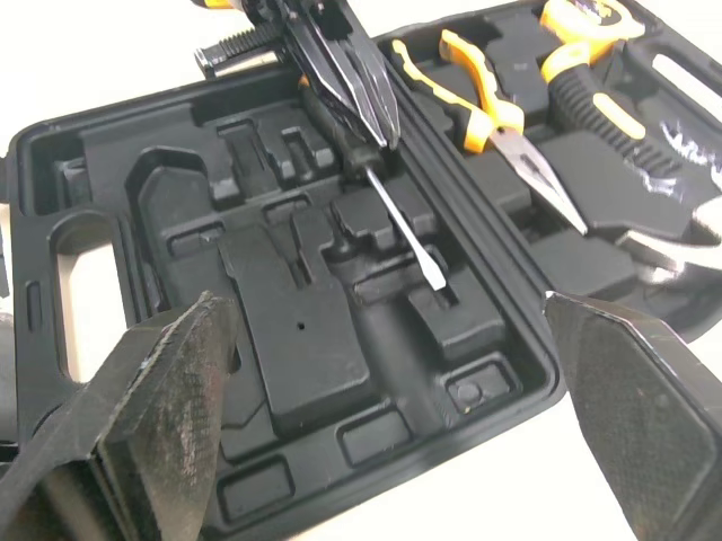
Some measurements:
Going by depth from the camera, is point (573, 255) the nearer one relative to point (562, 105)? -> yep
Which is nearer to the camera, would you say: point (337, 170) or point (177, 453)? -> point (177, 453)
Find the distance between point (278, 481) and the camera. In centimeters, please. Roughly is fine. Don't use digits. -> fifteen centimetres
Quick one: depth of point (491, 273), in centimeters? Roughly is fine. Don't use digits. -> eighteen centimetres
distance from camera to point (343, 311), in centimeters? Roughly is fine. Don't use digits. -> eighteen centimetres
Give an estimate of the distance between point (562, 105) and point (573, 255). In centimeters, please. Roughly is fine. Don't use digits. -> ten centimetres
